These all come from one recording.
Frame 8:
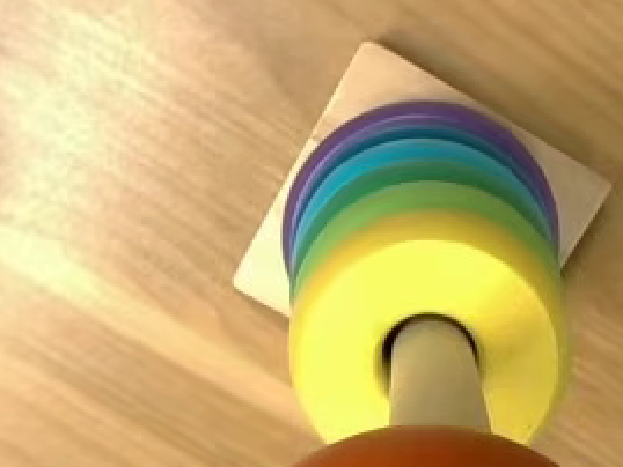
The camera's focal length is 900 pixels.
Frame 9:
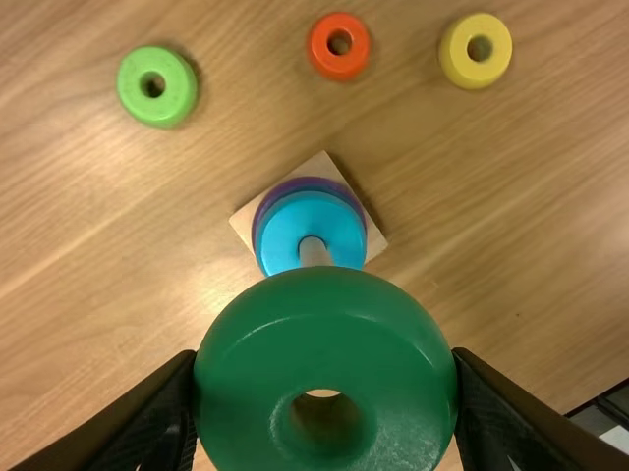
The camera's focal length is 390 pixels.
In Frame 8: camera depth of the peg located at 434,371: 132 millimeters
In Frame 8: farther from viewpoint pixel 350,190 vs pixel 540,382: Pixel 350,190
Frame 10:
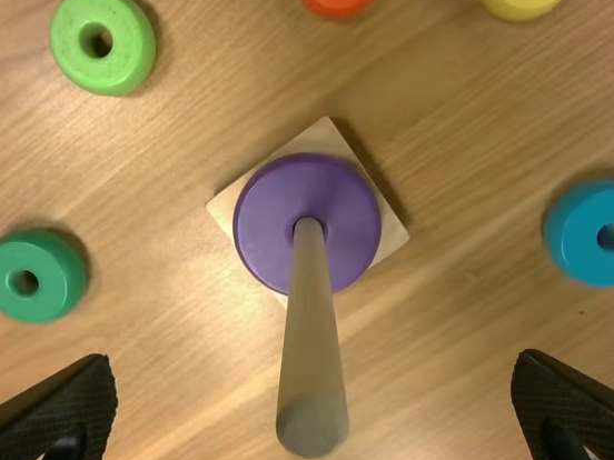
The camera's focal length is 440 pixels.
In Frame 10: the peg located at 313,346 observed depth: 100 millimeters
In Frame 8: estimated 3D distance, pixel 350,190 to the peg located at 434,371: 71 millimeters
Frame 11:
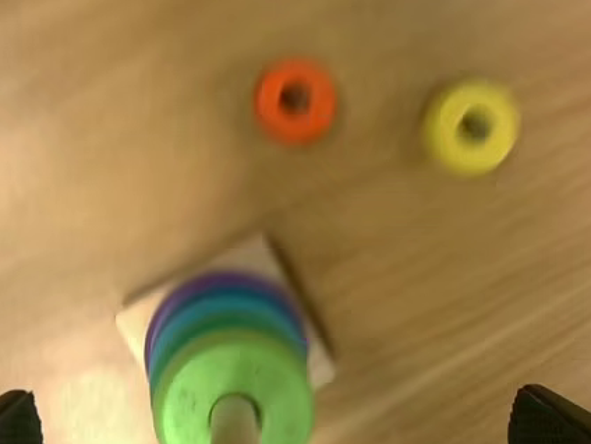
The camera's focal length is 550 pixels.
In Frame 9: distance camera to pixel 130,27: 264 millimeters
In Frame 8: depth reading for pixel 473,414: 120 millimeters
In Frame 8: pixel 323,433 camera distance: 157 millimeters
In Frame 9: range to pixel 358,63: 256 millimeters
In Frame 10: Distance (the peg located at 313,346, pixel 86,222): 214 millimeters
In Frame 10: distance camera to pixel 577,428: 64 millimeters
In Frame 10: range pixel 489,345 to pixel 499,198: 97 millimeters
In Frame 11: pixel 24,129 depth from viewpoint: 275 millimeters
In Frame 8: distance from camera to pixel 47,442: 312 millimeters
